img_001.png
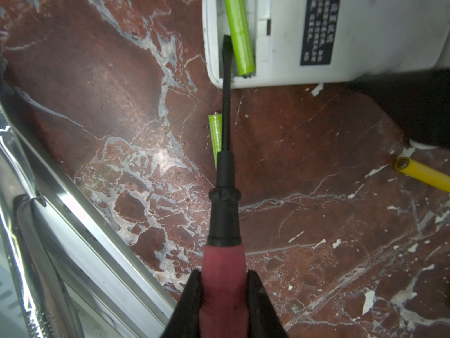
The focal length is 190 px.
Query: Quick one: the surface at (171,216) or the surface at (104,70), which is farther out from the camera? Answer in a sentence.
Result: Between the surface at (104,70) and the surface at (171,216), the greater distance from the camera belongs to the surface at (171,216).
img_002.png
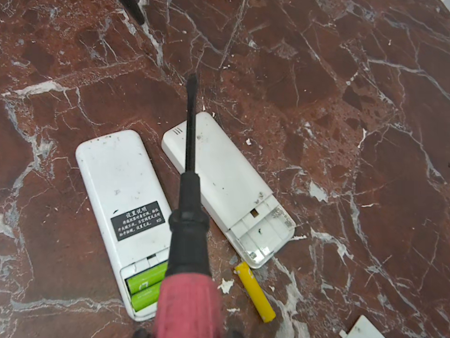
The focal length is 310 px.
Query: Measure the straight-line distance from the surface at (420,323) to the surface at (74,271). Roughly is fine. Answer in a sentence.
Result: A string stretched from the surface at (420,323) to the surface at (74,271) would measure 29 cm.
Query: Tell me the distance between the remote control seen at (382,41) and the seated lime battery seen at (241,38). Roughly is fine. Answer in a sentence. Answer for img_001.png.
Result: The actual distance between the remote control seen at (382,41) and the seated lime battery seen at (241,38) is close to 8 cm.
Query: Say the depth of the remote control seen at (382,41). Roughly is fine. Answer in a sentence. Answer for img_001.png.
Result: The remote control seen at (382,41) is at a depth of 11 cm.
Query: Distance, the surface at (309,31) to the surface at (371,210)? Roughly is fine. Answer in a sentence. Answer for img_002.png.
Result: The direct distance between the surface at (309,31) and the surface at (371,210) works out to 22 cm.
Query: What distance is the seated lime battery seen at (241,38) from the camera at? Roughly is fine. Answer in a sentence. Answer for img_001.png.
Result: By my estimate, the seated lime battery seen at (241,38) is 10 cm from the camera.
